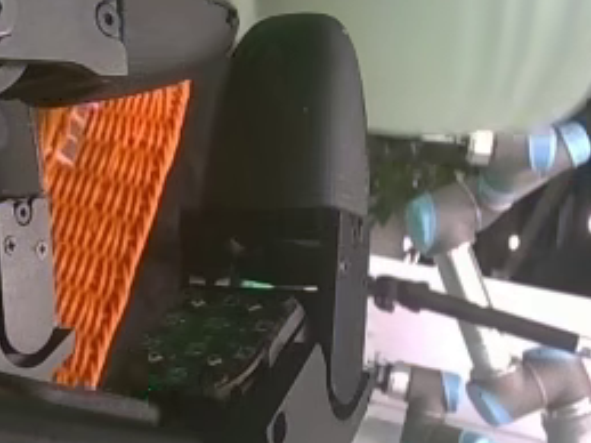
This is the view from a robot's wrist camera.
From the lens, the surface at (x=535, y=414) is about 1.86m away.
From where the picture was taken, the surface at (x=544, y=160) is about 1.42m away.
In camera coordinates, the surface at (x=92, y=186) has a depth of 0.51m.
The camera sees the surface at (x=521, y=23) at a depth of 0.27m.
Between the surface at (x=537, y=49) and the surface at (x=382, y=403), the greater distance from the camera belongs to the surface at (x=382, y=403).
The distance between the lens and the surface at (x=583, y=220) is 5.80m.
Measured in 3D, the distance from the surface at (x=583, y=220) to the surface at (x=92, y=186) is 5.63m.
